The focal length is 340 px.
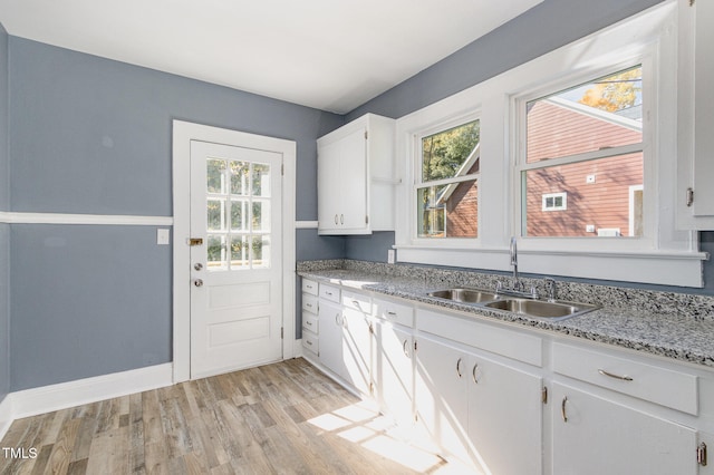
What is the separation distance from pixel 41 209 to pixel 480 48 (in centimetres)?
325

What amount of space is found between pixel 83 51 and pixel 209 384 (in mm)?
2726

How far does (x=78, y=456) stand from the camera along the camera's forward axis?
1923mm

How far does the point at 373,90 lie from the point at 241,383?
9.31 ft

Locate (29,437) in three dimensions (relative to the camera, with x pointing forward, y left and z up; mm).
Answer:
(2094, 2008, -1228)

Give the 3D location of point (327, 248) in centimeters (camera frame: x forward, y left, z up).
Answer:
(369, 32, -11)

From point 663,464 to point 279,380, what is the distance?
8.20ft

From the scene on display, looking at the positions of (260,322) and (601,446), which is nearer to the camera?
(601,446)

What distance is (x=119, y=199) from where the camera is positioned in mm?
2646

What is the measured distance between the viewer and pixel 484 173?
230cm

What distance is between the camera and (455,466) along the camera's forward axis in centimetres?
183

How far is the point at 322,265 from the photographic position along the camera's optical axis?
11.9 feet

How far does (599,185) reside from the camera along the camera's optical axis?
185 centimetres

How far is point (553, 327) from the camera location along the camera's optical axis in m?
1.37

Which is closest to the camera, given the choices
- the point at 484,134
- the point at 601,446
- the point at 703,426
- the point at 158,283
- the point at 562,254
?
the point at 703,426

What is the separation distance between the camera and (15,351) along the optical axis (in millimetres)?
2322

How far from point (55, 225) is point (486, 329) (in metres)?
2.93

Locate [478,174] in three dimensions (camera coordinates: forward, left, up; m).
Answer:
(2.44, -0.86, 0.45)

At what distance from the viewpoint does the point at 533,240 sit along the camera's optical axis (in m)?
2.07

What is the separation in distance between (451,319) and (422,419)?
665mm

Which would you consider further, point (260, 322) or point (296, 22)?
point (260, 322)

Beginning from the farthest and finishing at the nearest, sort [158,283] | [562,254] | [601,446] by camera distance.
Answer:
1. [158,283]
2. [562,254]
3. [601,446]
